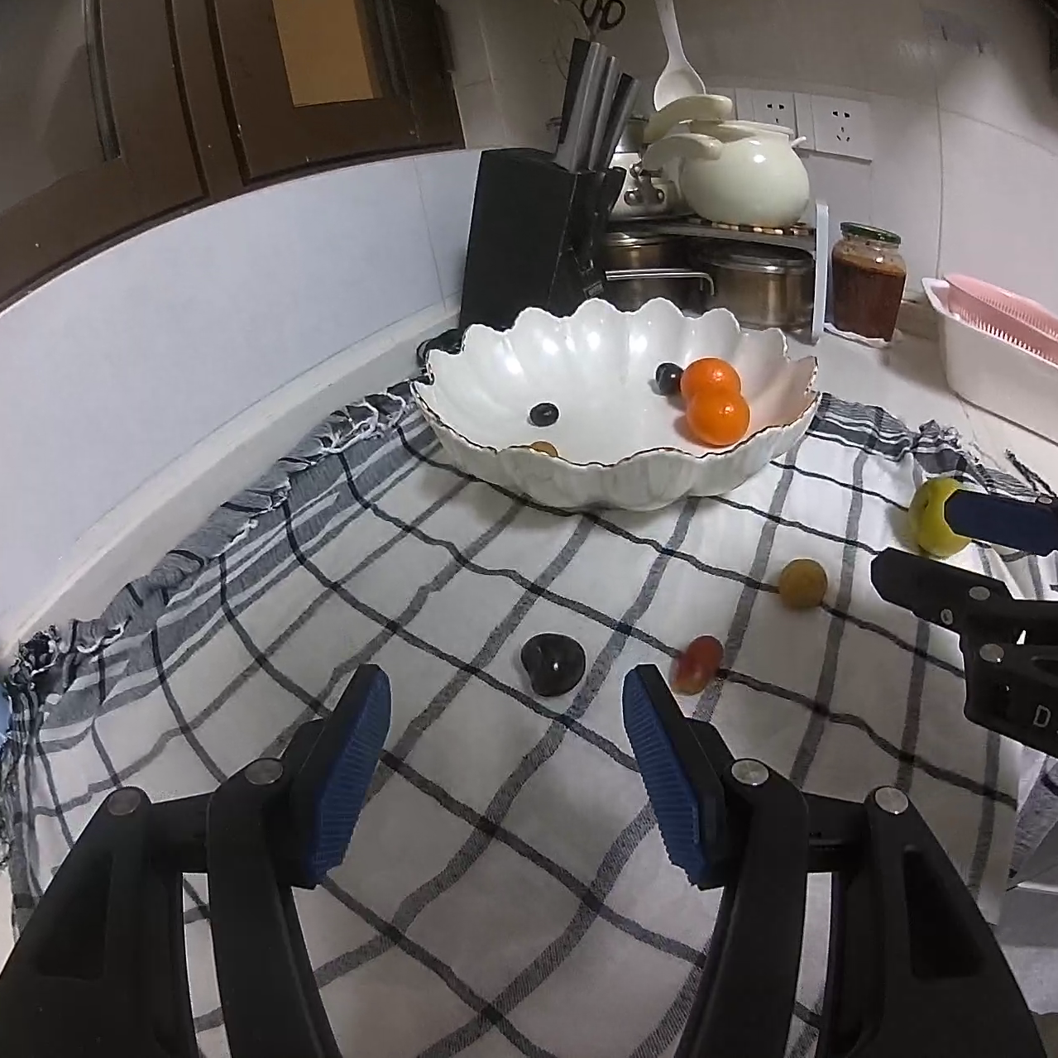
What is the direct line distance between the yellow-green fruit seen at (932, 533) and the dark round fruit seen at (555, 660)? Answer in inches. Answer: 9.2
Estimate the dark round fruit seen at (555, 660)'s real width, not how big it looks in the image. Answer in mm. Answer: 26
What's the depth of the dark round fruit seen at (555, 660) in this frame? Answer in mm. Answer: 212
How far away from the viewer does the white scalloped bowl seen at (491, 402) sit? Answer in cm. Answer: 39.6
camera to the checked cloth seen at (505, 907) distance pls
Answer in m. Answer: 0.151
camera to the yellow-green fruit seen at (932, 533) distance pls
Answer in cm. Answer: 21.9
